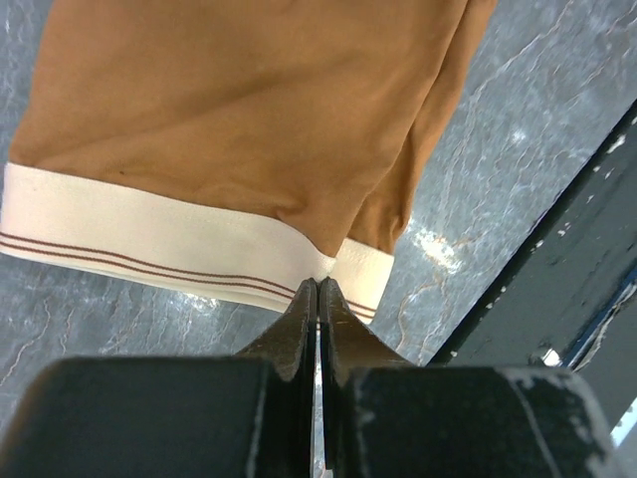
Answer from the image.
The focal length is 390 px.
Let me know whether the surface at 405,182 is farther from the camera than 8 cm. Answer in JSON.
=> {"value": true}
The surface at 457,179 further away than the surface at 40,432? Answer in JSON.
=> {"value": true}
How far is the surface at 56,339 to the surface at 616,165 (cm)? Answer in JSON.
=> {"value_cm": 30.0}
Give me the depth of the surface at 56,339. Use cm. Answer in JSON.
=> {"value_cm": 17.2}
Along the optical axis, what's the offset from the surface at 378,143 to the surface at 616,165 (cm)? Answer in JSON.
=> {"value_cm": 3.8}
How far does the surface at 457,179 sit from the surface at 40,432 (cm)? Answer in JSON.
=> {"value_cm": 19.8}
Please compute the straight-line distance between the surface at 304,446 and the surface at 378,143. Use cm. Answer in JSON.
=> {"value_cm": 14.1}
